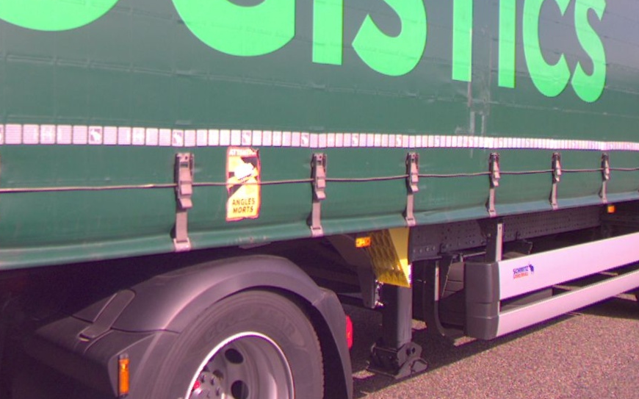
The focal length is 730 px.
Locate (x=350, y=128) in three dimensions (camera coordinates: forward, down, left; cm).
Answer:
(289, -27, -11)

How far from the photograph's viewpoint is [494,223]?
528 centimetres

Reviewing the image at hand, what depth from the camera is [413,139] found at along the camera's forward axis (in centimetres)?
331

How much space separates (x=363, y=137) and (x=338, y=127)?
5.5 inches

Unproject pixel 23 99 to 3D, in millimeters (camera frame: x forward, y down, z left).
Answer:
(1876, -260, 809)

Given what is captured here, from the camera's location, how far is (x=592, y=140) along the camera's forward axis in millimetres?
5058

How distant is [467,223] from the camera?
446 centimetres

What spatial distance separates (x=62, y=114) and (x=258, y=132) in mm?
836

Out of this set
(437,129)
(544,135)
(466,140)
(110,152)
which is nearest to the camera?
(110,152)

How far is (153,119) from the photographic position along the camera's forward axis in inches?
83.5

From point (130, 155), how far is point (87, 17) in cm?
44

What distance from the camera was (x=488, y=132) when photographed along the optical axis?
156 inches

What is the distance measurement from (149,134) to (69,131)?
238 millimetres

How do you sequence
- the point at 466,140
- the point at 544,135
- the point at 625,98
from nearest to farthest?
1. the point at 466,140
2. the point at 544,135
3. the point at 625,98

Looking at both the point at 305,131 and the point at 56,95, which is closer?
the point at 56,95

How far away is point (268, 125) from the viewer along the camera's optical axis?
8.46ft

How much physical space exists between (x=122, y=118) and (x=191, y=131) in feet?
1.15

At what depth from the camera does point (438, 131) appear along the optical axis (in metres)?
3.47

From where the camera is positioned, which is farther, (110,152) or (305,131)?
(305,131)

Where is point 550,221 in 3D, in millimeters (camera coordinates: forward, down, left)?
(6075, 140, -1703)

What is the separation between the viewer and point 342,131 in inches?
112

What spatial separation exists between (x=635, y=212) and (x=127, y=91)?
562 centimetres

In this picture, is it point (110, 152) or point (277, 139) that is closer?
point (110, 152)
